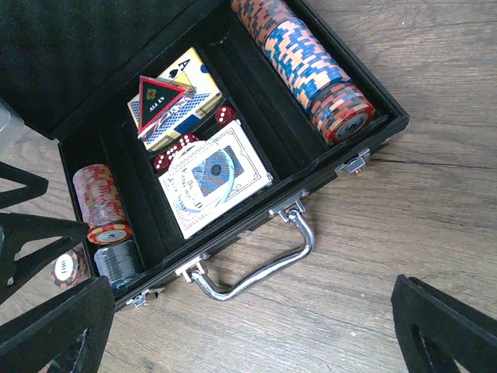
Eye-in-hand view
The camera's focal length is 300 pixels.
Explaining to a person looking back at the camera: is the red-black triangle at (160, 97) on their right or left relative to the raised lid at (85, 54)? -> left
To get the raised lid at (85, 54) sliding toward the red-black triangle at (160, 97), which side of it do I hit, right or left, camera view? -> left
